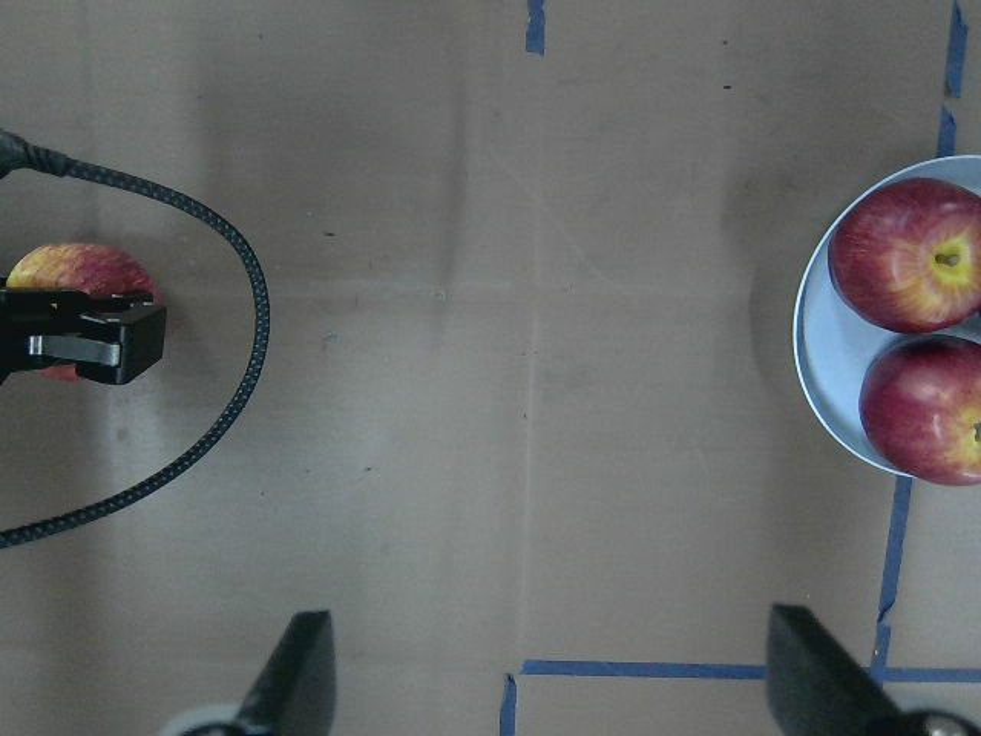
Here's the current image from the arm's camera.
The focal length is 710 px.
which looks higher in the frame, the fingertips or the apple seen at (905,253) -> The apple seen at (905,253)
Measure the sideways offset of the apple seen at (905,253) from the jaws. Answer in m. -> 0.185m right
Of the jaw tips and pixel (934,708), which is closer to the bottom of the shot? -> Pixel (934,708)
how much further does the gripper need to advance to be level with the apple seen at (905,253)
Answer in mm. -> Approximately 194mm
